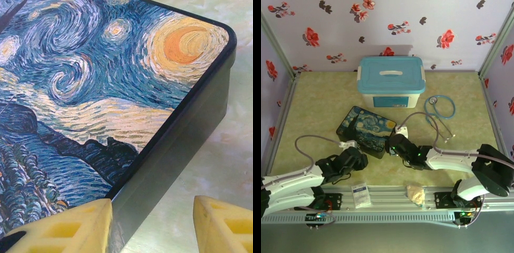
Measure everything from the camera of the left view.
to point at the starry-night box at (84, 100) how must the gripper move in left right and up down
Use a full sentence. The horizontal and vertical correction to target the starry-night box at (84, 100) is 0.040 m to the left and 0.035 m up.
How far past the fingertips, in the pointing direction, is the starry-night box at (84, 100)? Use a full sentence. Ignoring sideways offset, the starry-night box at (84, 100) is ahead of the fingertips along the gripper's pointing direction by 0.047 m.
